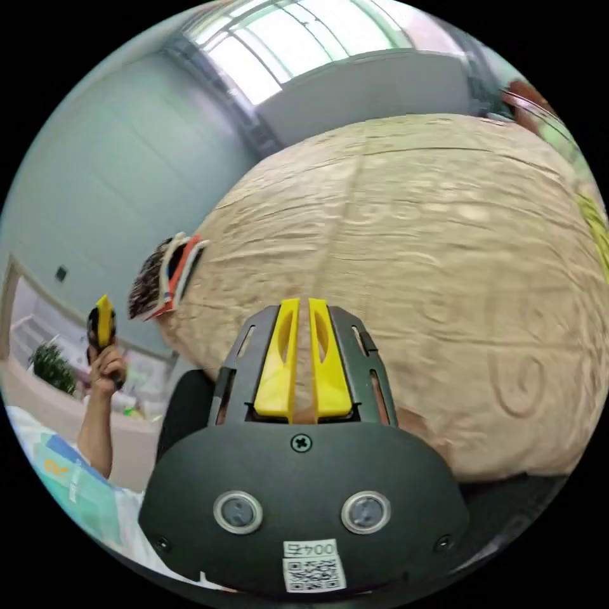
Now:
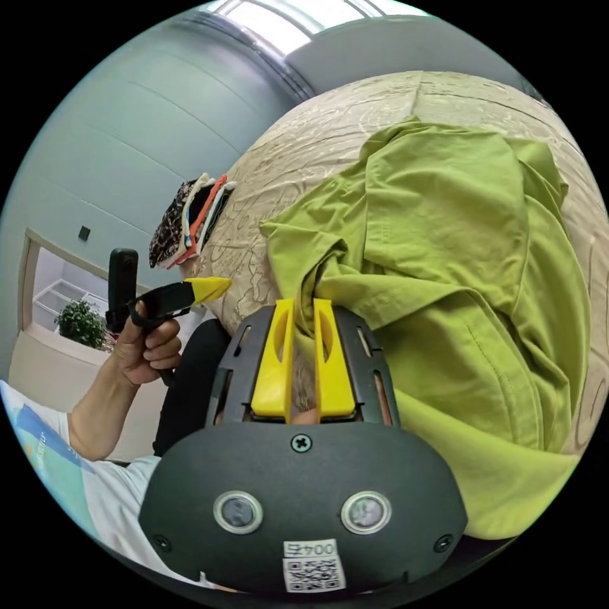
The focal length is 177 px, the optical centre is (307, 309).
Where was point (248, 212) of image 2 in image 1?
[221, 275]
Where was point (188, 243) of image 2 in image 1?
[167, 299]
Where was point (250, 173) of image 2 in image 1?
[220, 234]
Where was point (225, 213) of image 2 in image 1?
[200, 272]
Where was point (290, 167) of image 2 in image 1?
[255, 236]
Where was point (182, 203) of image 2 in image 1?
[160, 262]
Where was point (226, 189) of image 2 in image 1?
[198, 248]
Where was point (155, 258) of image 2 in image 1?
[135, 311]
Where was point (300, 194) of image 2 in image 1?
[264, 264]
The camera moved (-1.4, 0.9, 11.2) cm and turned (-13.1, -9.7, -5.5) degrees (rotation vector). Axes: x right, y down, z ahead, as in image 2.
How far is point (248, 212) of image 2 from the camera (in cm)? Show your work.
In image 1: (221, 275)
Lens distortion: too large to triangulate
Depth ≈ 44.8 cm
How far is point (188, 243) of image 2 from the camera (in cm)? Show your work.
In image 1: (167, 299)
Lens distortion: too large to triangulate
Depth ≈ 56.5 cm
